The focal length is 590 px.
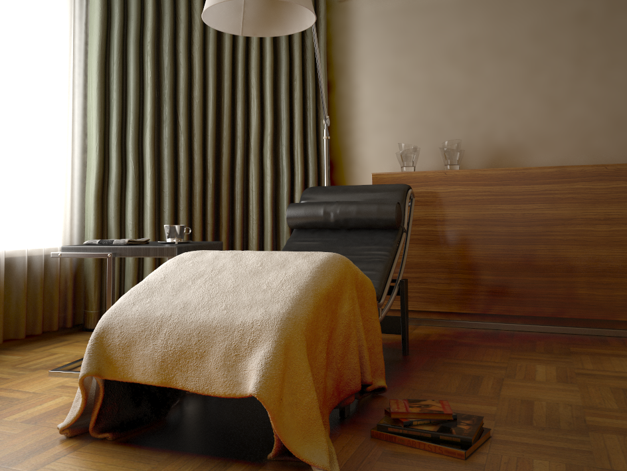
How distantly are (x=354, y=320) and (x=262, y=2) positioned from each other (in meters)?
1.42

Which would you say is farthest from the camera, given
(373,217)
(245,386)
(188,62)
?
(188,62)

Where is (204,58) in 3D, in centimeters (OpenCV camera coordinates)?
(-68, -110, 359)

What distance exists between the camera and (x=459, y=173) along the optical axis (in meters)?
3.36

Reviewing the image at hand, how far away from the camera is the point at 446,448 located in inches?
63.0

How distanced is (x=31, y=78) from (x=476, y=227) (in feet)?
8.35

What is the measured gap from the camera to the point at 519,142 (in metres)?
3.65

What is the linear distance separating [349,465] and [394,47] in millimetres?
3051

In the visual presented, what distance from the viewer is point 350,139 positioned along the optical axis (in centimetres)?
405

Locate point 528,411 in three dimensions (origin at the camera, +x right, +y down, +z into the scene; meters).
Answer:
(0.69, 0.56, 1.95)

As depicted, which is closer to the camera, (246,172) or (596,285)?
(596,285)

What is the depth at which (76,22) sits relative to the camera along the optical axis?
10.6 ft

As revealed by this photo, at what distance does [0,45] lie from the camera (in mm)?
2790

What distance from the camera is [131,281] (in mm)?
3364

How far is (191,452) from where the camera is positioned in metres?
1.63

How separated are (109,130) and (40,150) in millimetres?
429

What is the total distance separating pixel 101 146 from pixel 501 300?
2.41m

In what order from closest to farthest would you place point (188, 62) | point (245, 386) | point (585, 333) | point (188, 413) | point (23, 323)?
point (245, 386) < point (188, 413) < point (23, 323) < point (585, 333) < point (188, 62)

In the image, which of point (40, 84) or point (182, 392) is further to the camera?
point (40, 84)

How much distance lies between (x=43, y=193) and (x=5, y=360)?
856mm

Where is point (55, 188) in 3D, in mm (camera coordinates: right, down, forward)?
(-1394, -253, 3145)

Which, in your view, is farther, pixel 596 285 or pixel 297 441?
pixel 596 285

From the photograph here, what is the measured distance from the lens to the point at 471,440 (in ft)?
5.27
